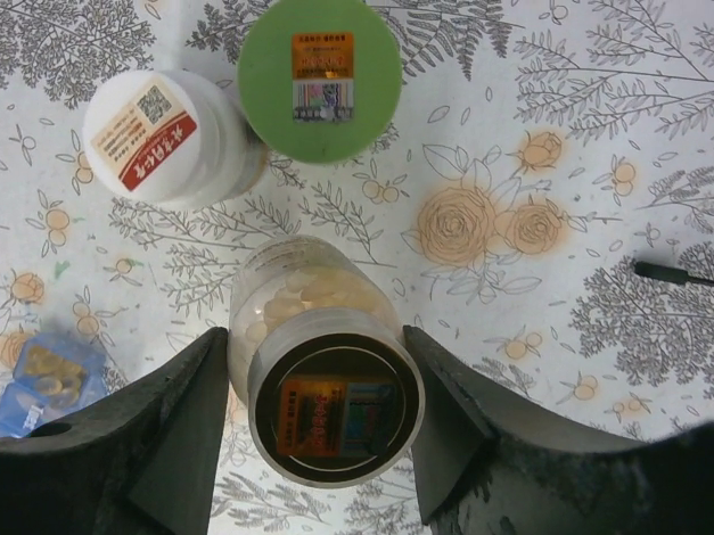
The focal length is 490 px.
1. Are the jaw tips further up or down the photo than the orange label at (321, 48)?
The jaw tips are further down in the photo.
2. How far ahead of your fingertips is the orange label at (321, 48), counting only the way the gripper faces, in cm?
Estimated 6.2 cm.
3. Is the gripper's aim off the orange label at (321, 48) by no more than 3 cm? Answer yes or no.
No
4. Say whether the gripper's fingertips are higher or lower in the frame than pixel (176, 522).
In the frame, the gripper's fingertips appear higher than pixel (176, 522).
